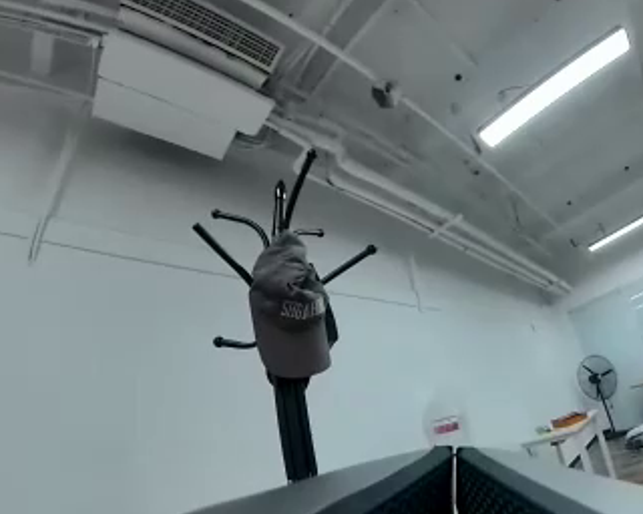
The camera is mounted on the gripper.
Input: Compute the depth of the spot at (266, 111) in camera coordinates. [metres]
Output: About 1.722 metres
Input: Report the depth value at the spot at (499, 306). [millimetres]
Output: About 3116 millimetres
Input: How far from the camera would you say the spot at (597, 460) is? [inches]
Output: About 74.6 inches
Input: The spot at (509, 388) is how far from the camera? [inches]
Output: About 94.8 inches
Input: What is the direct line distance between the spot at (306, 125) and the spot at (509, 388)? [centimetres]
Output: About 290.8 centimetres
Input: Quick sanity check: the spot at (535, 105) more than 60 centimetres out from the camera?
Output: Yep
